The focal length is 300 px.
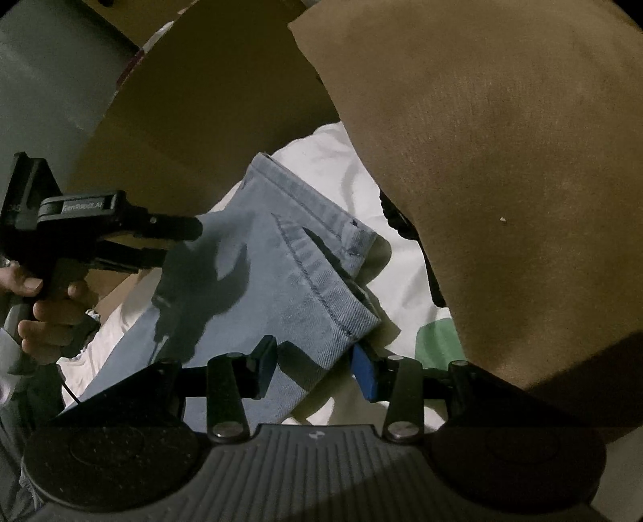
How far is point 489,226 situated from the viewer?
0.087 meters

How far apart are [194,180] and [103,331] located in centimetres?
33.1

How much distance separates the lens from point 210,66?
0.222 meters

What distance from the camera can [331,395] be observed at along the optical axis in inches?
6.25

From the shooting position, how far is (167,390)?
0.068m

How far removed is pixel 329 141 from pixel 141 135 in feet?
0.718

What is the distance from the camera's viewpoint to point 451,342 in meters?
0.138

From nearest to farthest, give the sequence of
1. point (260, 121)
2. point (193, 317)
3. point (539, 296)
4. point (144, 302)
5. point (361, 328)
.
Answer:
point (539, 296) < point (361, 328) < point (193, 317) < point (260, 121) < point (144, 302)

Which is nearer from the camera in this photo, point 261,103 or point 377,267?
point 377,267

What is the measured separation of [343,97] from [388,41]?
34mm

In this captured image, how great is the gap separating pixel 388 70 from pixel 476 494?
0.444 feet

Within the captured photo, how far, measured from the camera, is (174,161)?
31.8cm

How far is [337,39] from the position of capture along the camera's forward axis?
115 millimetres

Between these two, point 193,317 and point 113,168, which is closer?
point 193,317

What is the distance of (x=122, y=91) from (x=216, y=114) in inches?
4.43

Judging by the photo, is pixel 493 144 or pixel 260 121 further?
pixel 260 121

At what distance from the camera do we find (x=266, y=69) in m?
0.239

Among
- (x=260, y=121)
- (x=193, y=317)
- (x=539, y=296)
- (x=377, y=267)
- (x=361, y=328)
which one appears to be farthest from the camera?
(x=260, y=121)

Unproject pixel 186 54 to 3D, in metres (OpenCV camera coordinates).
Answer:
(-0.132, -0.210, 0.203)

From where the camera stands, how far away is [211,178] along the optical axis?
1.158ft

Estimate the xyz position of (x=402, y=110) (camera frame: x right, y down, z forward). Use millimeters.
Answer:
(28, -62, 97)

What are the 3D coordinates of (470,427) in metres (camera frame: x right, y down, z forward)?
(0.032, 0.033, 0.055)
